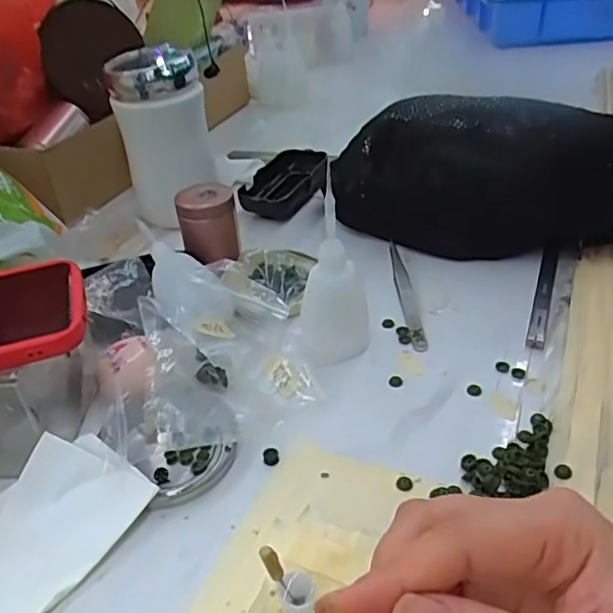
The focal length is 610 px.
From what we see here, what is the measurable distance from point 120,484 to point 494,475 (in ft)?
0.626

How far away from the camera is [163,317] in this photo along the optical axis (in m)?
0.356

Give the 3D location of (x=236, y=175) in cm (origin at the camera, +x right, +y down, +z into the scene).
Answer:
(-7.2, -13.5, 63.0)

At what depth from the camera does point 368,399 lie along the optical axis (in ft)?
1.215

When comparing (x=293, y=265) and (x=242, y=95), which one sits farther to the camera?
(x=242, y=95)

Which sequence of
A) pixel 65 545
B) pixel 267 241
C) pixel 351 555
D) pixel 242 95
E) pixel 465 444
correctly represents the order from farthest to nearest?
1. pixel 242 95
2. pixel 267 241
3. pixel 465 444
4. pixel 65 545
5. pixel 351 555

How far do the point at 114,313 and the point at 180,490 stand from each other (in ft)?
0.475

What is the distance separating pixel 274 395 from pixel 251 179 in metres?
0.284

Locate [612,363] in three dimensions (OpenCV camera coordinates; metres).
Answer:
(0.186, 0.035, 0.373)

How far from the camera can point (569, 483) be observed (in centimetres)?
31.1

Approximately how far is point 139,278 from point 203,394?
11.5cm

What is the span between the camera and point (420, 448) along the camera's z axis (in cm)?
33.9

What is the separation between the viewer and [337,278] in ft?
1.216

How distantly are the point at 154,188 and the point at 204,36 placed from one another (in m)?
0.237

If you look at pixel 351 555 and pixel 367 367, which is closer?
pixel 351 555

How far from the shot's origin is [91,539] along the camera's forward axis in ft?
0.967

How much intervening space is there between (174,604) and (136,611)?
1.7cm

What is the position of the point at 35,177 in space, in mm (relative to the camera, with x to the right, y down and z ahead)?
(-232, -111, 526)

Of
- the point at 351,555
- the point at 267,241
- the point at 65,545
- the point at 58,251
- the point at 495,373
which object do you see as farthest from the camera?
the point at 267,241

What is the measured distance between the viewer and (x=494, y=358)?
387mm

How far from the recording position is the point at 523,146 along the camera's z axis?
45.9cm

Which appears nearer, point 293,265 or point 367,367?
point 367,367

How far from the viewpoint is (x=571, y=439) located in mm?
329
